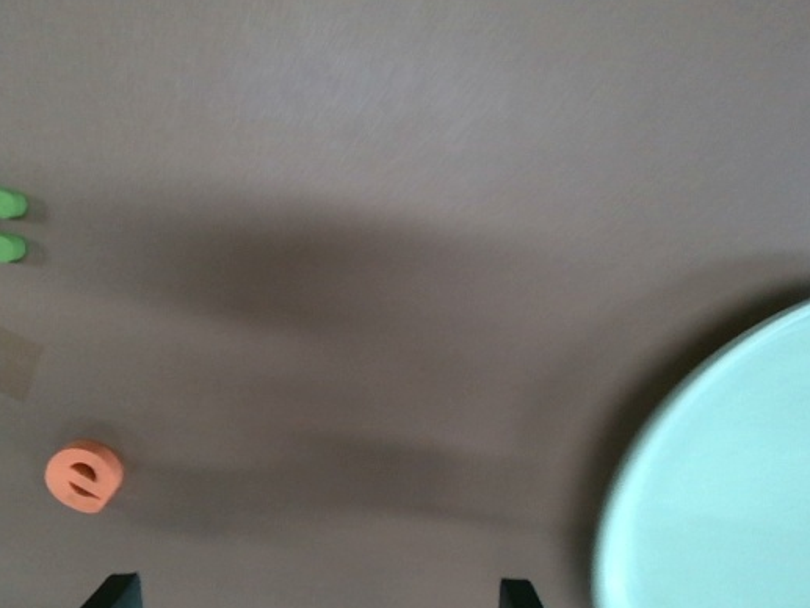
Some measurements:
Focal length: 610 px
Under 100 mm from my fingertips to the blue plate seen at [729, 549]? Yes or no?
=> no
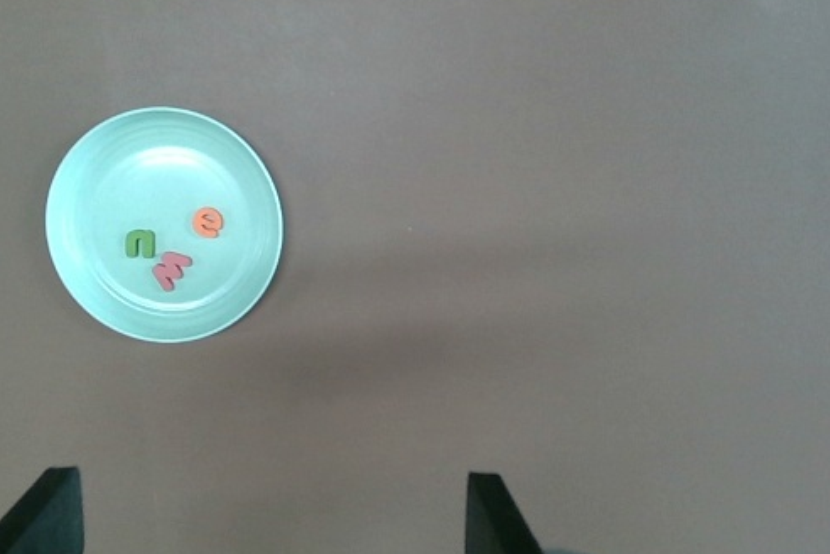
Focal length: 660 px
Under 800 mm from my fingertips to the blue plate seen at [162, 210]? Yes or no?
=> yes
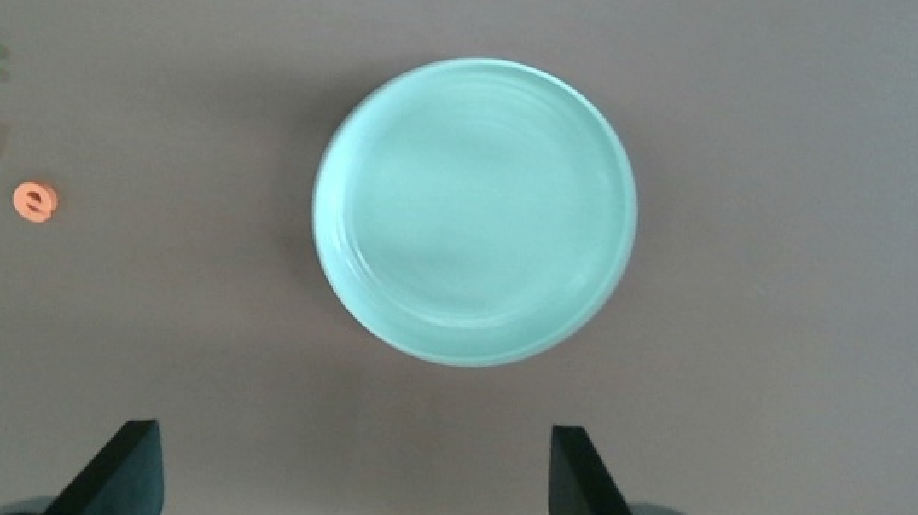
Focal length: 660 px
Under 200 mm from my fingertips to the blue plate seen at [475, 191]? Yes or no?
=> no
